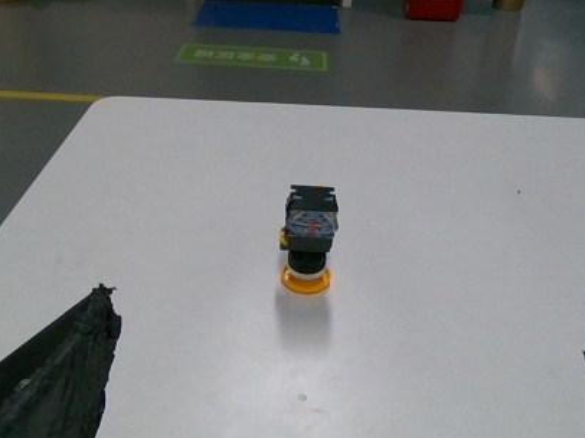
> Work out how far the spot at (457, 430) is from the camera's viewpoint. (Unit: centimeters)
about 32.9 centimeters
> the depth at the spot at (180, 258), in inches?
about 18.0 inches
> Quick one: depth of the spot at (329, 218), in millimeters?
about 381 millimeters
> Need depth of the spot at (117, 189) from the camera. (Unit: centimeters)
about 54.4 centimeters
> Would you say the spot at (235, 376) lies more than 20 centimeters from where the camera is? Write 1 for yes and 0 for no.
1
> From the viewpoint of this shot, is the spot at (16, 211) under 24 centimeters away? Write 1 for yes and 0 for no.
0
